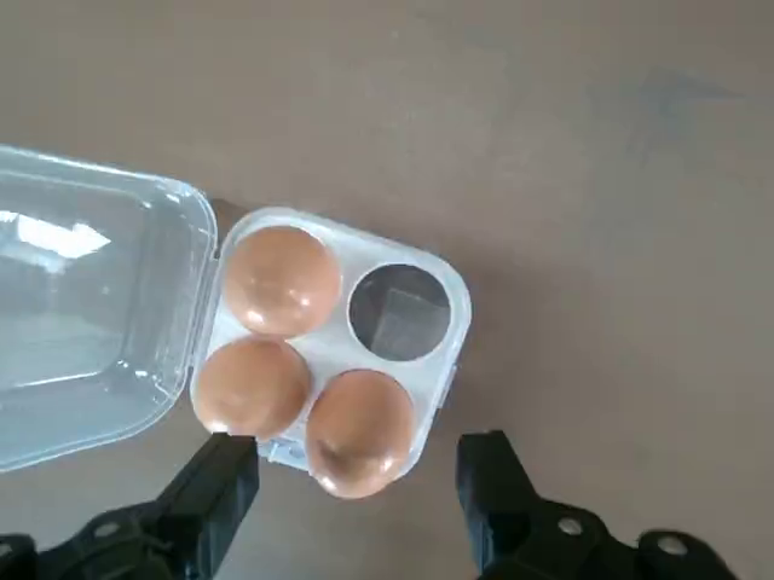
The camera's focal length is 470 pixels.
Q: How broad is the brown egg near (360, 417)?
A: The span of the brown egg near (360, 417) from edge to edge is 4.2 centimeters.
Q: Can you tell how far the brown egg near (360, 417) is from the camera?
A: Looking through the camera, the brown egg near (360, 417) is about 18.0 centimeters away.
